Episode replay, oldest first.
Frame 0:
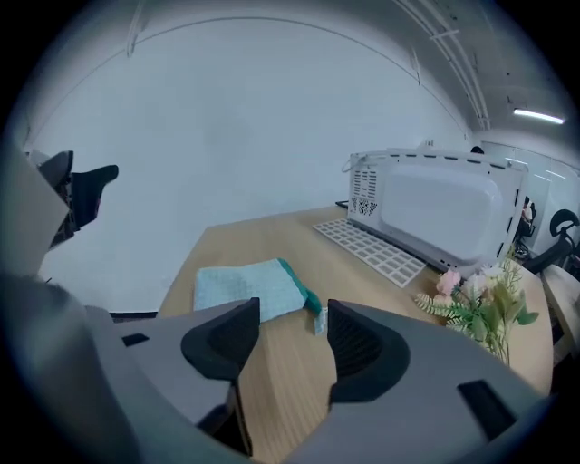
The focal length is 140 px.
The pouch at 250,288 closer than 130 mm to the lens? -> no
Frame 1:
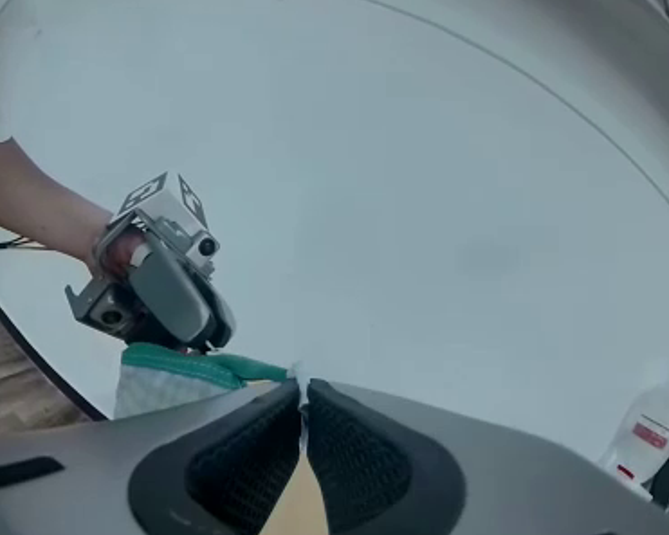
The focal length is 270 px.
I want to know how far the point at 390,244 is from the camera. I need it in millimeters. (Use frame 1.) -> 849 mm
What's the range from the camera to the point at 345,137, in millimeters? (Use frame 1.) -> 831 mm
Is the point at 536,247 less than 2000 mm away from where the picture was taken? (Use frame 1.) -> yes
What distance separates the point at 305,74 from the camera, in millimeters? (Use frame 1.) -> 815 mm
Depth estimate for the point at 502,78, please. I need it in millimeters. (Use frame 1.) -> 820 mm
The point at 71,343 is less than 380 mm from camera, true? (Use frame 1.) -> no
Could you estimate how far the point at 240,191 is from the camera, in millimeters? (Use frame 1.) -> 837 mm
